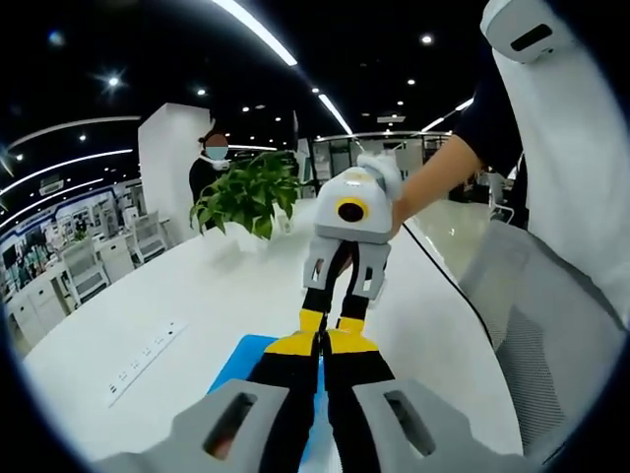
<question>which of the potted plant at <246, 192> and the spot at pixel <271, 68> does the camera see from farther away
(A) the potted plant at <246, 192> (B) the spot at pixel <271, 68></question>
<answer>(B) the spot at pixel <271, 68></answer>
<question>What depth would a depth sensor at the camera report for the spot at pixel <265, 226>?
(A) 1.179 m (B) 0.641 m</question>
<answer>(B) 0.641 m</answer>
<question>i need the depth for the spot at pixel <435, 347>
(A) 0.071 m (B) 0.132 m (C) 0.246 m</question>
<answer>(C) 0.246 m</answer>
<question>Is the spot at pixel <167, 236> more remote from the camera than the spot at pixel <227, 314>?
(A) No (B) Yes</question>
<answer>(B) Yes</answer>
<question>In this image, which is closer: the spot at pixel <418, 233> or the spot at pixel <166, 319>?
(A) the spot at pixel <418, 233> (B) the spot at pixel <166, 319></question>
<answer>(B) the spot at pixel <166, 319></answer>
